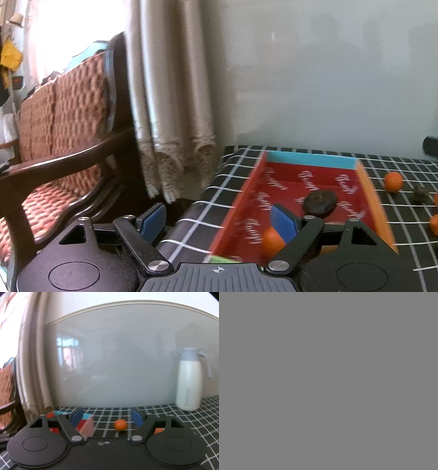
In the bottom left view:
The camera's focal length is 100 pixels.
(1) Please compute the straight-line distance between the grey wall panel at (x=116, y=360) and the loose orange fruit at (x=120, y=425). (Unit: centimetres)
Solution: 29.7
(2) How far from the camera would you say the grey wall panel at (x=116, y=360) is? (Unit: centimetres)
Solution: 47.1
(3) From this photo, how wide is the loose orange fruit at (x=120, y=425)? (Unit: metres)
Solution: 0.042
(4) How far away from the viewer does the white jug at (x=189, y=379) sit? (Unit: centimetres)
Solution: 30.4
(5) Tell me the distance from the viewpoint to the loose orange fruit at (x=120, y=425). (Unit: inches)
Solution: 11.4
